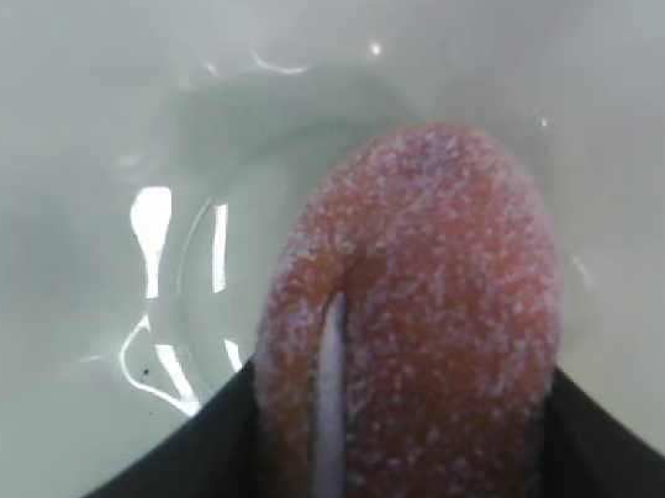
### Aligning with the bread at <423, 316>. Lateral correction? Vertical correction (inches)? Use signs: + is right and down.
[0.1, -1.1]

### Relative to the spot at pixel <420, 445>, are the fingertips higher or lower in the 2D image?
higher

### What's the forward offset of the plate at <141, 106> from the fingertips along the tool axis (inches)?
1.3

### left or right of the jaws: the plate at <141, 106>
left

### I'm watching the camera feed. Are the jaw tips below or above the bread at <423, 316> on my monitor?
below

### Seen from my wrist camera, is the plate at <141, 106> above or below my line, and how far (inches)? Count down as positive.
-2.0

